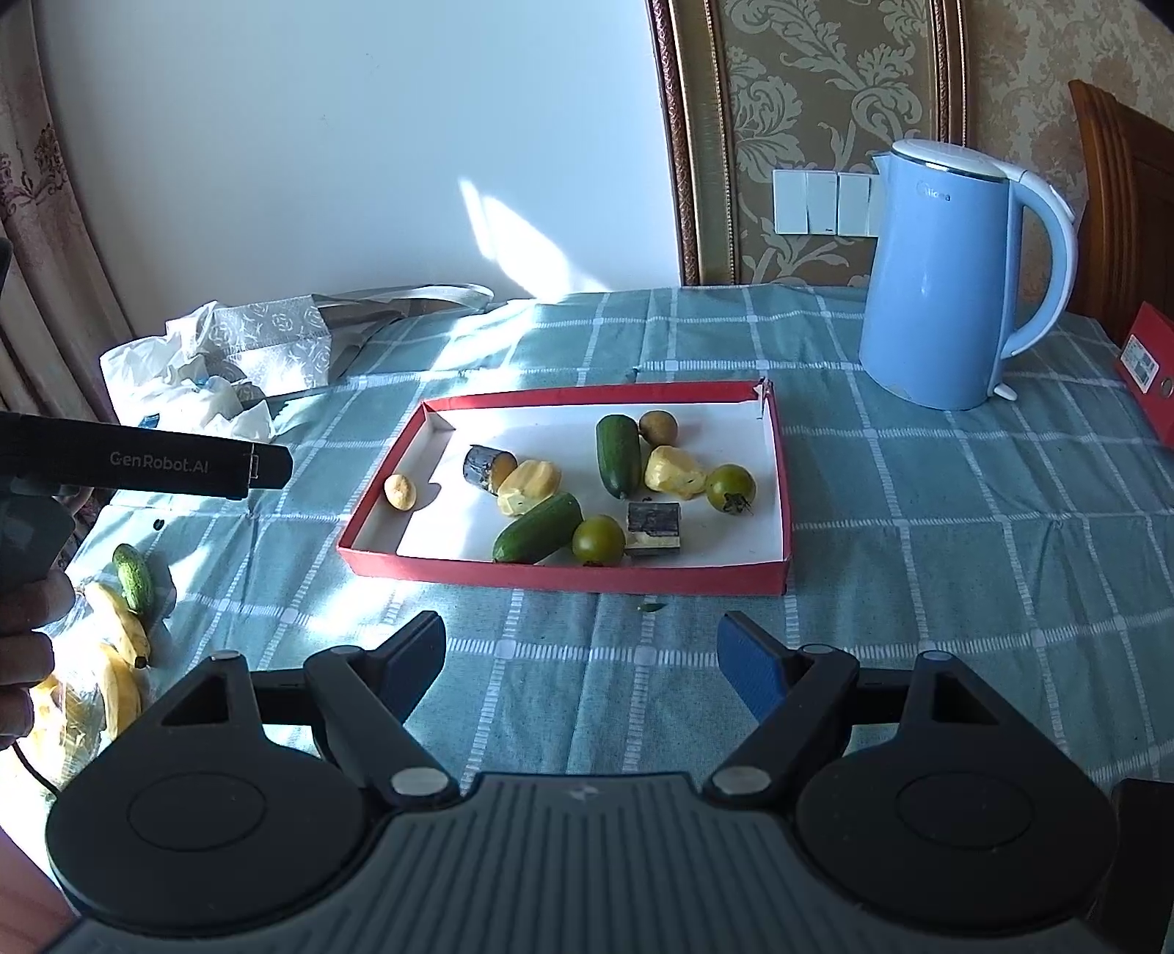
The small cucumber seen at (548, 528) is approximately 3.1 centimeters in width.
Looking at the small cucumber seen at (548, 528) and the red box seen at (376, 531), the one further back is the red box.
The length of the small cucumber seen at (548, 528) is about 6.7 centimeters.
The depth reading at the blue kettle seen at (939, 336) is 39.4 centimeters.
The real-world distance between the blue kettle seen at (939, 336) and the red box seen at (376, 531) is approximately 50.6 centimeters.
